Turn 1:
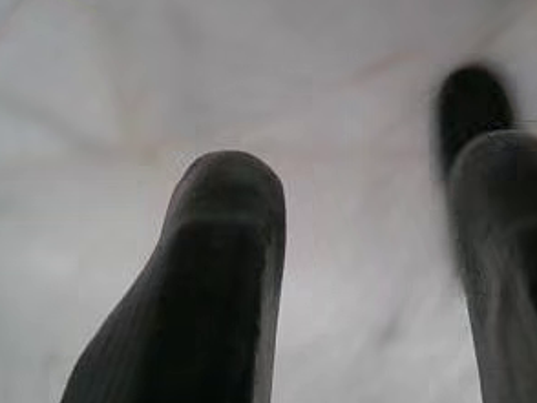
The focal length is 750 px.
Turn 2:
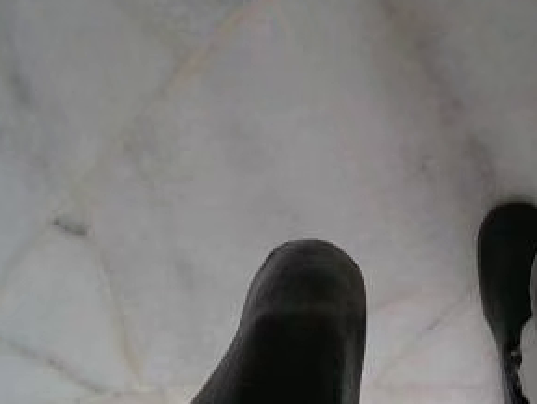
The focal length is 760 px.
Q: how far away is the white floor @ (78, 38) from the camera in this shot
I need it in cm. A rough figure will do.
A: around 69 centimeters
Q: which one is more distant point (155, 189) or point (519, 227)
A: point (155, 189)
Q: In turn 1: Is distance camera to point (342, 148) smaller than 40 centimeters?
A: no
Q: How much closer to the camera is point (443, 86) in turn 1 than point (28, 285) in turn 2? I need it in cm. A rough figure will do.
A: 11 centimeters
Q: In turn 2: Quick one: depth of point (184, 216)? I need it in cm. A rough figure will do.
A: around 68 centimeters
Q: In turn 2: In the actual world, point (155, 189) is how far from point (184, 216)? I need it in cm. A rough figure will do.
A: around 4 centimeters
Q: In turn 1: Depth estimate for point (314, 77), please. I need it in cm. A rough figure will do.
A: around 63 centimeters
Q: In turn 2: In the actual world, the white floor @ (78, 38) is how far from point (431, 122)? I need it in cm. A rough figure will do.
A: around 31 centimeters
